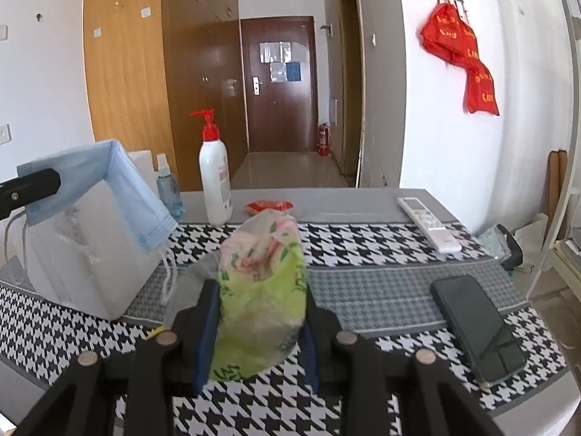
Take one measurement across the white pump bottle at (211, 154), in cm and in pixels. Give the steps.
True size ≈ 19.8 cm
Edge pixels: (206, 109), (221, 224)
Apparent size = sqrt((221 - 206)^2 + (224 - 109)^2) = 116 px
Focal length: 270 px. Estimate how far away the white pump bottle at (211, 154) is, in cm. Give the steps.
Distance from the camera = focal length * true size / apparent size = 270 * 19.8 / 116 = 46.1 cm
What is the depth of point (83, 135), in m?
1.388
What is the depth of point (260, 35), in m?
3.174
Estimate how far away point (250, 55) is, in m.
3.324
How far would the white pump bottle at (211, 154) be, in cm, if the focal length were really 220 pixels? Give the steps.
Distance from the camera = focal length * true size / apparent size = 220 * 19.8 / 116 = 37.6 cm
